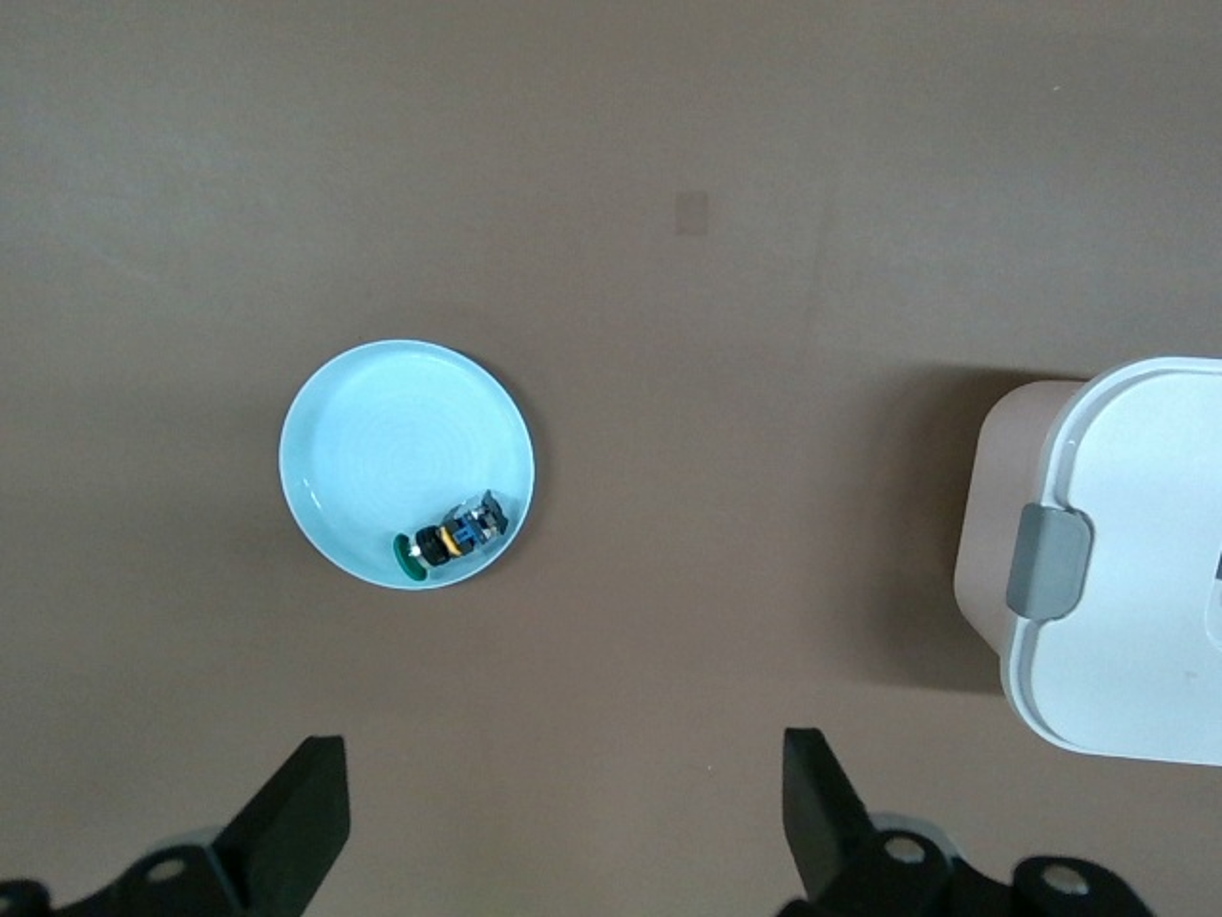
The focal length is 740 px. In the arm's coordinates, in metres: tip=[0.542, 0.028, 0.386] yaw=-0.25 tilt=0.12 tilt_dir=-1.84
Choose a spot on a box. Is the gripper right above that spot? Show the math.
Box: at (1127, 554)
Where the gripper would land: (604, 442)
Gap right in the image ≈ 0.291 m
Gap up in the image ≈ -0.041 m
Image right, in the arm's axes = (cos(yaw), sin(yaw)) = (cos(-0.25), sin(-0.25)) = (0.969, -0.247)
Image up, in the arm's axes = (-sin(yaw), cos(yaw)) = (0.247, 0.969)
Move = gap right × image right + gap up × image up = 0.291 × (0.969, -0.247) + (-0.041) × (0.247, 0.969) = (0.272, -0.112) m
Target = tip + move = (0.542, 0.028) + (0.272, -0.112) = (0.814, -0.084) m
Length of the move = √(0.272² + (-0.112)²) = 0.294 m
Lined up (within 0.02 m)? 0.294 ≥ 0.02, so no
